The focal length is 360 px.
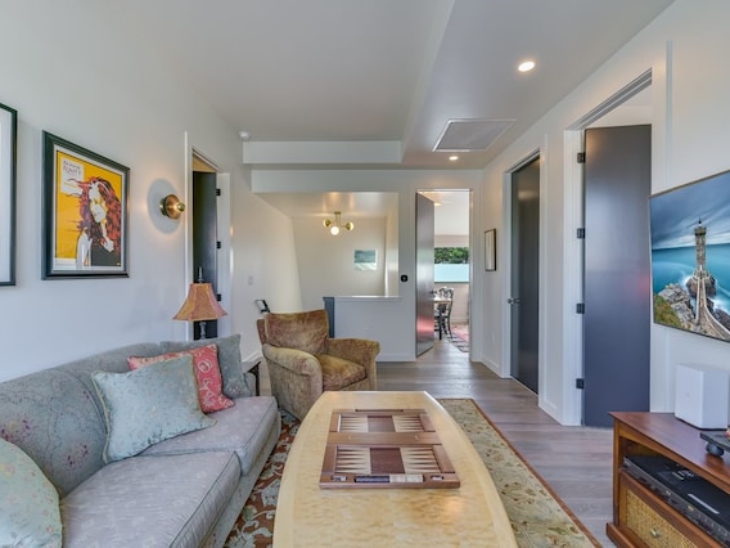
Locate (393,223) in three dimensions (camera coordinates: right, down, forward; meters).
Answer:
(0.46, -0.81, 5.66)

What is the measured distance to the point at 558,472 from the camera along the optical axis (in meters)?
2.22

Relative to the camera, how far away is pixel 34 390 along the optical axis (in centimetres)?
137

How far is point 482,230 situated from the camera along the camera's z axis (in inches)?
187

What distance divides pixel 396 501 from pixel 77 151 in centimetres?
216

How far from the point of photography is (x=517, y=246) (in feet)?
13.3

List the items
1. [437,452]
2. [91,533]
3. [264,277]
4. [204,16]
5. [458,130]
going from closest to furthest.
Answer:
[91,533] → [437,452] → [204,16] → [458,130] → [264,277]

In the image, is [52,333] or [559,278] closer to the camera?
[52,333]

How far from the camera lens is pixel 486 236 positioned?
15.2 ft

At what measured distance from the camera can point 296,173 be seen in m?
4.73

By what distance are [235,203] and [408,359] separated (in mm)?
2977

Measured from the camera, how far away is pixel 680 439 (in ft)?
4.71

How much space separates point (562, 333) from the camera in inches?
113

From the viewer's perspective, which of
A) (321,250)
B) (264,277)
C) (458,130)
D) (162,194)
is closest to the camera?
(162,194)

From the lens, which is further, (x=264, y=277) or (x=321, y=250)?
(x=321, y=250)

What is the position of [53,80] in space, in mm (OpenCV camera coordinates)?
(-1482, -920, 1683)

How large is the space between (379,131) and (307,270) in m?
4.28

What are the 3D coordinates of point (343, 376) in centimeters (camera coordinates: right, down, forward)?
(-17, 84, 292)

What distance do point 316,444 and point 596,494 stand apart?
1649 mm

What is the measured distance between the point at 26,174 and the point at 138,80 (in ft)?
3.69

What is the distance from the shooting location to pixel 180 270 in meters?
2.85

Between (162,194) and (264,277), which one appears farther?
(264,277)

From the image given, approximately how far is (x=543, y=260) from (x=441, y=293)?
17.9 feet
